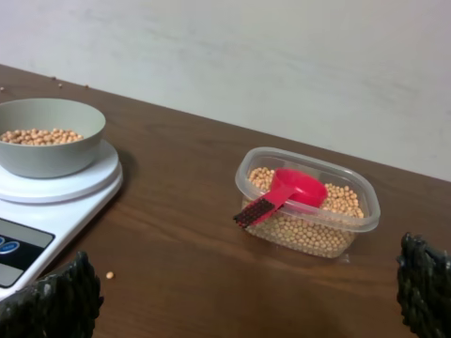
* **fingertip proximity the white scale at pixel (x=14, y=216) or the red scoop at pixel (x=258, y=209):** red scoop
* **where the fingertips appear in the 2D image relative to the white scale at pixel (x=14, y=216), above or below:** below
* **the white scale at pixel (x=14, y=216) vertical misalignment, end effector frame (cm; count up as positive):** -8.9
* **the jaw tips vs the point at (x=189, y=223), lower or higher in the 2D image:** lower
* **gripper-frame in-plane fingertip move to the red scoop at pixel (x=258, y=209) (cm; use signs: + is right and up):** [1.7, -7.8]
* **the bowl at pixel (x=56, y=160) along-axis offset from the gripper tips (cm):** 20.1
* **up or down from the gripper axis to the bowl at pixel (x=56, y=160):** down
